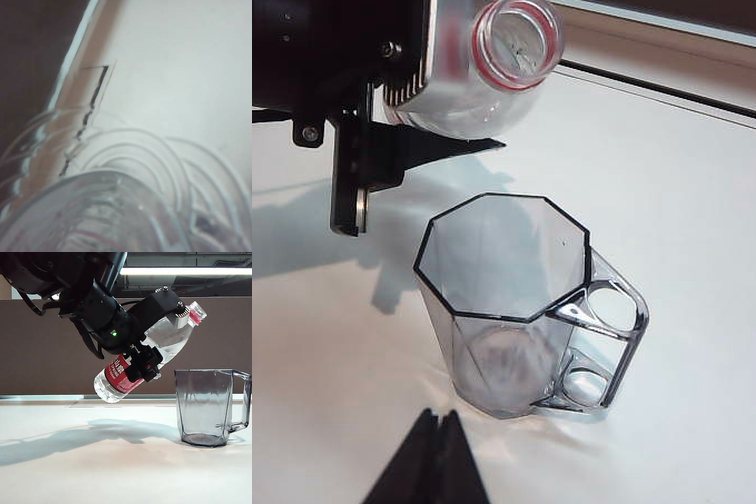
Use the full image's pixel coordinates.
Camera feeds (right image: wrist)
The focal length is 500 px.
Along the approach direction, how far is the mug at (x=506, y=294) past the fingertips? A rough figure will do. Reply in plain English.
=> It's 170 mm.
How far laterally do the gripper fingers have to travel to be aligned with the mug at (x=506, y=294)? A rough figure will do. Reply in plain English.
=> Probably 15 mm to the right.
